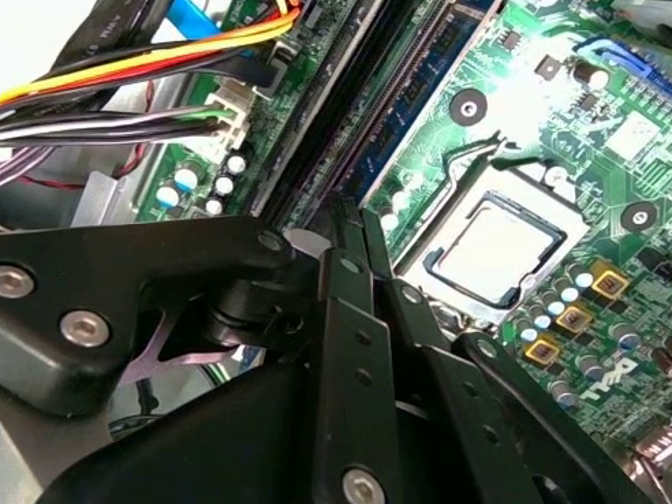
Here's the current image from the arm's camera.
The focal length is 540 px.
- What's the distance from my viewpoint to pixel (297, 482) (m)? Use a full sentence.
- From the viewpoint of this photo, pixel (297, 482) is 0.068 metres away.
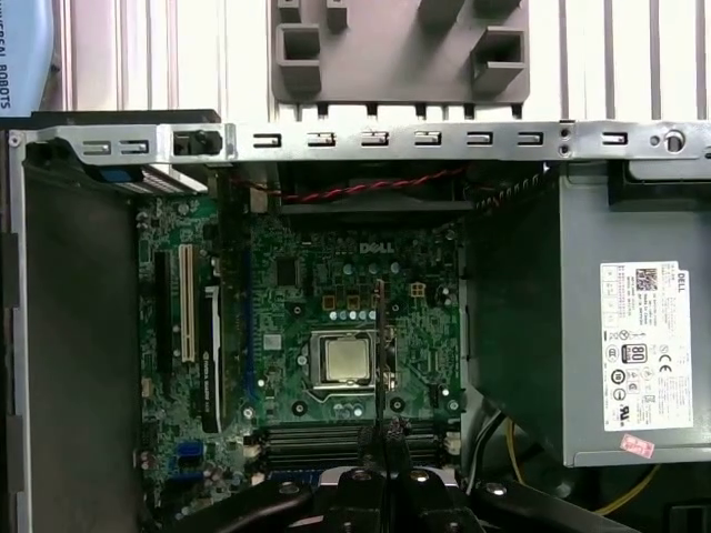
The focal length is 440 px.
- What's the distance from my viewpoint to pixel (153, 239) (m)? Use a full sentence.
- From the viewpoint of this photo, pixel (153, 239) is 0.333 metres away.
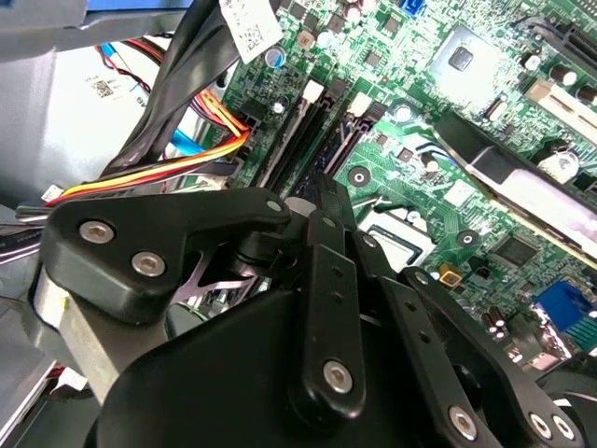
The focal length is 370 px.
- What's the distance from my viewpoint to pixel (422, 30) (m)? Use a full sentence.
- From the viewpoint of this photo, pixel (422, 30) is 0.160 metres away.
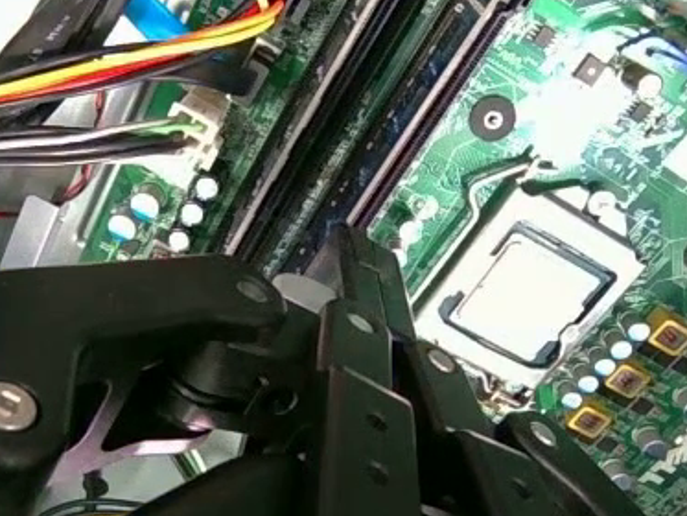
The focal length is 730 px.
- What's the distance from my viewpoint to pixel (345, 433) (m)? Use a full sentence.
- From the viewpoint of this photo, pixel (345, 433) is 0.088 metres away.
